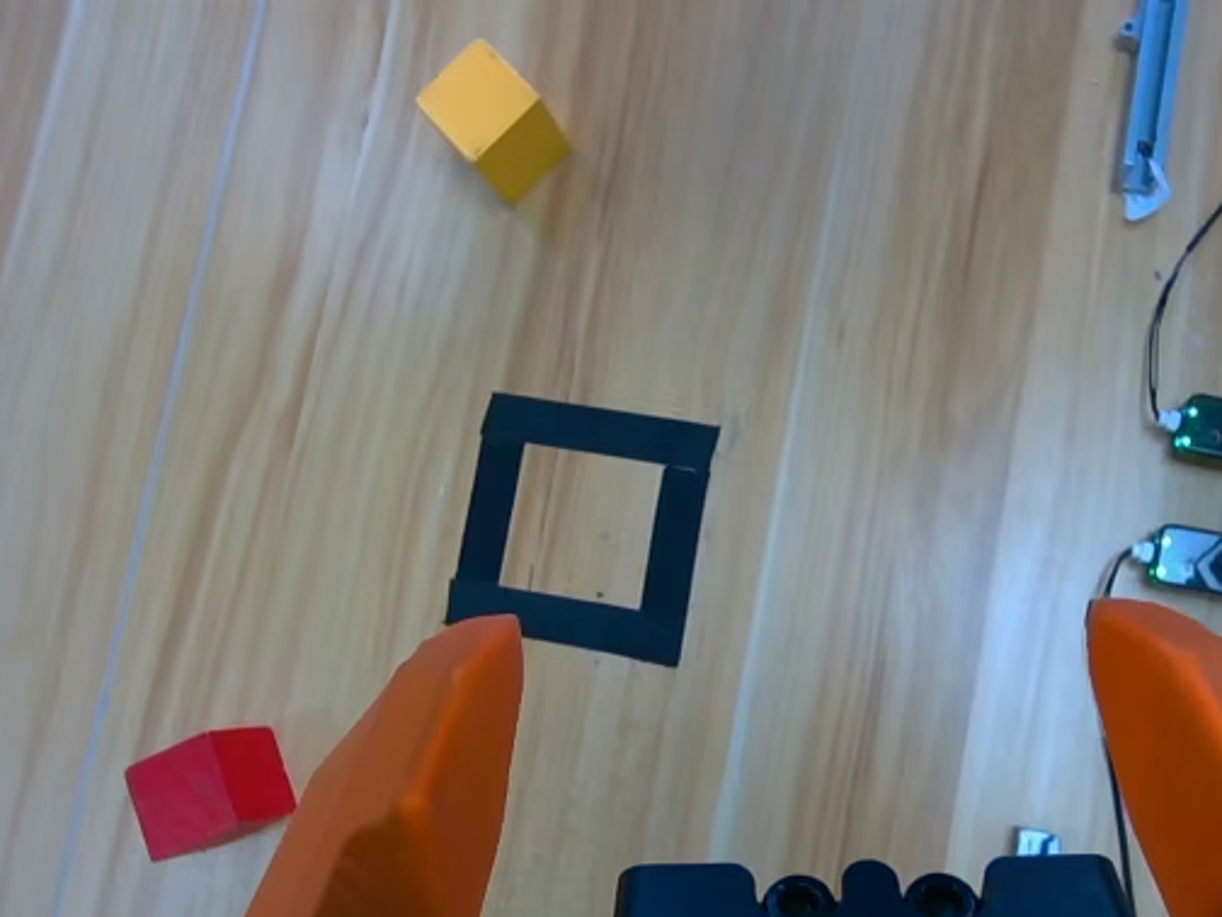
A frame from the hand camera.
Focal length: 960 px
Question: Tell me the width of the yellow cube @ <495, 117> in the real world.
Answer: 3.9 centimeters

Question: Looking at this photo, what's the depth of the black tape square?
Answer: 40.3 centimeters

Question: Straight-line distance, the black tape square @ <583, 532> to the red cube @ <207, 792>?
Answer: 18.0 centimeters

